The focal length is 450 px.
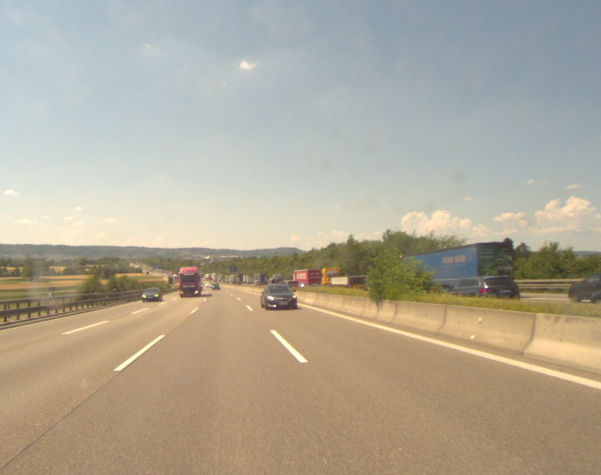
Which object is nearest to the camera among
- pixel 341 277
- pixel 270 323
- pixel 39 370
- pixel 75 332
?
pixel 39 370

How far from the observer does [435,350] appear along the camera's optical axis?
1075cm

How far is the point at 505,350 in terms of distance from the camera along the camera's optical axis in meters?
9.71

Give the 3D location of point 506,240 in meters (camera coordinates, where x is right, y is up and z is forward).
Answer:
(13.82, -0.44, 34.40)

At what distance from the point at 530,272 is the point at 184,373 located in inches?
1803

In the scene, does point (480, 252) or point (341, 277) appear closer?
point (480, 252)

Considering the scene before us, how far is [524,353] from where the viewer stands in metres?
9.20

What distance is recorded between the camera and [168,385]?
23.6 feet

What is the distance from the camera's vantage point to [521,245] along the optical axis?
112ft

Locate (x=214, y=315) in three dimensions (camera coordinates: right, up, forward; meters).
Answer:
(-4.76, -4.20, 23.60)

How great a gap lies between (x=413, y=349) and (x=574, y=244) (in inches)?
1573

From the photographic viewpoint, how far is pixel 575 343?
817 cm

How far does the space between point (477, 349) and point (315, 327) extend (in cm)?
662

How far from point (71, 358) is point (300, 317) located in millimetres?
11732

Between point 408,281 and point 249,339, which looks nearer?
point 249,339

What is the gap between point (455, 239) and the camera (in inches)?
2982

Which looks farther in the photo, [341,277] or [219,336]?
[341,277]

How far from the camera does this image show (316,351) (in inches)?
426

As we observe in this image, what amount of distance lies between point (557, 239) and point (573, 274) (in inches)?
198

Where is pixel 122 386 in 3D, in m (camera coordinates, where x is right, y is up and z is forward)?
(-3.05, -2.54, 7.11)

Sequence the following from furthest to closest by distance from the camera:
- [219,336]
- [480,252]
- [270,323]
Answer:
[480,252] > [270,323] > [219,336]

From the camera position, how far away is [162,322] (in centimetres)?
1992

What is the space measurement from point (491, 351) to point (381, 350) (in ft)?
7.32
